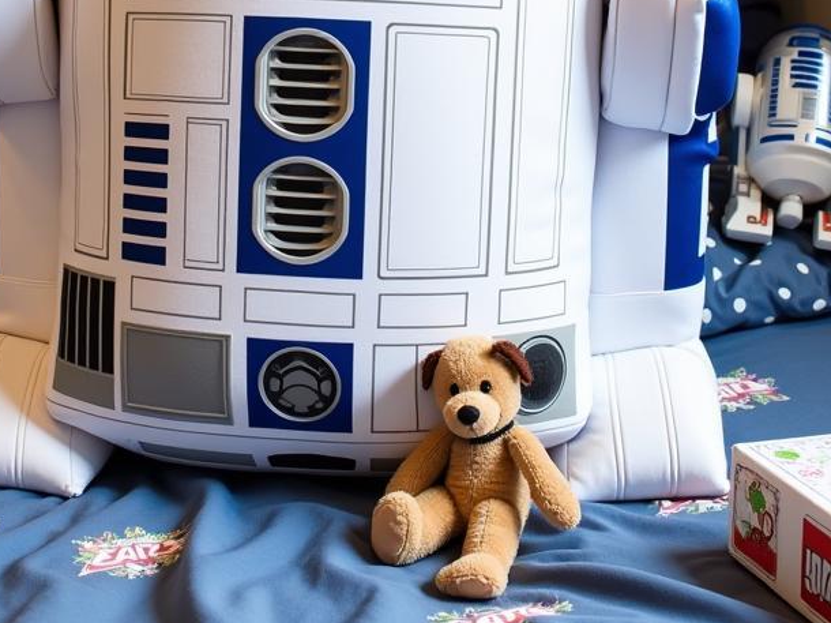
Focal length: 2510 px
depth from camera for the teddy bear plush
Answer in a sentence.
The teddy bear plush lies at roughly 1.96 meters from the camera.
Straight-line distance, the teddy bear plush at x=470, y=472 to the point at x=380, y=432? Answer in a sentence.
Measured point to point, the teddy bear plush at x=470, y=472 and the point at x=380, y=432 are 0.08 meters apart.
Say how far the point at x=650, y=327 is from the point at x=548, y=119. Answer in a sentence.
The 3D distance between the point at x=650, y=327 and the point at x=548, y=119 comes to 0.22 meters.
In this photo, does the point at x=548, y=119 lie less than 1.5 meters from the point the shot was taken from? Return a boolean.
False
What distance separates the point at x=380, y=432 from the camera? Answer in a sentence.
Looking through the camera, the point at x=380, y=432 is about 1.98 meters away.
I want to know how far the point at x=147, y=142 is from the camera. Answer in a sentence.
The estimated depth of the point at x=147, y=142 from the camera is 1.99 meters.
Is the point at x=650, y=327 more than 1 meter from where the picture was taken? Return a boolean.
True
